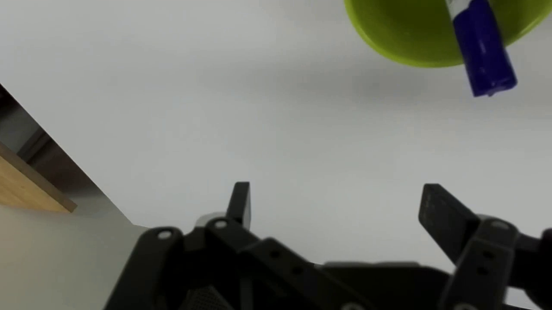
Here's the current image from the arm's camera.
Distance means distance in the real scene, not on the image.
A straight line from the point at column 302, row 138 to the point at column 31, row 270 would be 1152 mm long.
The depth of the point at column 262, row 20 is 269 mm.
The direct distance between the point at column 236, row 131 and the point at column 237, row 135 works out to 7 mm.
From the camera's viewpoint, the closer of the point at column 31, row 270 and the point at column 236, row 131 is the point at column 236, row 131.
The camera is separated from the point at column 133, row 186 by 603 mm.
